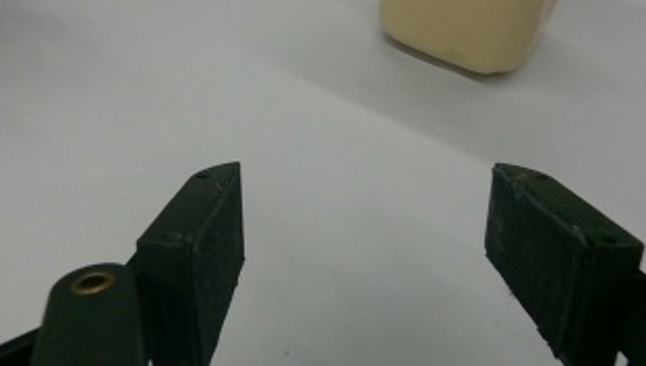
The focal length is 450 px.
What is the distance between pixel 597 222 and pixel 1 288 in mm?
187

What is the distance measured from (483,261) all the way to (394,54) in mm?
129

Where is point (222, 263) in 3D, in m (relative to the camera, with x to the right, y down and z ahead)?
(-0.018, 0.015, 0.083)

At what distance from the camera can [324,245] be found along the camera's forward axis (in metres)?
0.177

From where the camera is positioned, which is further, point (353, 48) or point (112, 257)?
point (353, 48)

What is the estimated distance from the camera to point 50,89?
22.7 centimetres

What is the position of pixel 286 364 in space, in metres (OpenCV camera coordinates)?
(-0.012, 0.060, 0.150)

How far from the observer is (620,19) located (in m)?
0.274

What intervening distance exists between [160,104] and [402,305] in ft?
0.489

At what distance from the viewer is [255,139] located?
0.686ft

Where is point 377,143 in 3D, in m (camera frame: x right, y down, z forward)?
(0.026, -0.018, 0.209)

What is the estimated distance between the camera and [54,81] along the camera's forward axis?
0.231m

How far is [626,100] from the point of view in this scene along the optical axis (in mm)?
229

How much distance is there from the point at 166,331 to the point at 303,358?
3.50 inches

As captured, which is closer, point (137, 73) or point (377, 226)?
point (377, 226)

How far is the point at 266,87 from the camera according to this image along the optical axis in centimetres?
23.1

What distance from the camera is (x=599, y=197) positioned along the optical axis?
0.630 ft

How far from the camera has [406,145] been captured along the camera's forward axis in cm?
20.8

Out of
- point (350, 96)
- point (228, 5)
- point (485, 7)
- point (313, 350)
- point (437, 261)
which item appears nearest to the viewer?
point (313, 350)

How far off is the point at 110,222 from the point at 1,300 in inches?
1.73

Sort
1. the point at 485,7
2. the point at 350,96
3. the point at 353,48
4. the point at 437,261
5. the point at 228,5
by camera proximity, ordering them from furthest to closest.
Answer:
the point at 228,5
the point at 353,48
the point at 350,96
the point at 485,7
the point at 437,261

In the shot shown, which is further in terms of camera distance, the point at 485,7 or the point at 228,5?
the point at 228,5

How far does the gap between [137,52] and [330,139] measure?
0.123 metres
